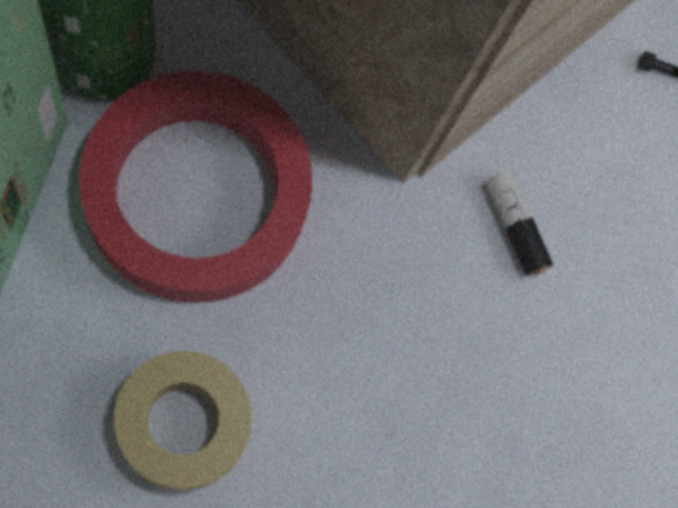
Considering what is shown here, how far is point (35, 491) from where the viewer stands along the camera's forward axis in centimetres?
49.2

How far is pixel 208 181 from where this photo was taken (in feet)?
1.78

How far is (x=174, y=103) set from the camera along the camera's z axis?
0.53 metres

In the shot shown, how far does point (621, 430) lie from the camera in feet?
1.76

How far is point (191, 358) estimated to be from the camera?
0.50 meters

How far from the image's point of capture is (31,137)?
1.571 ft
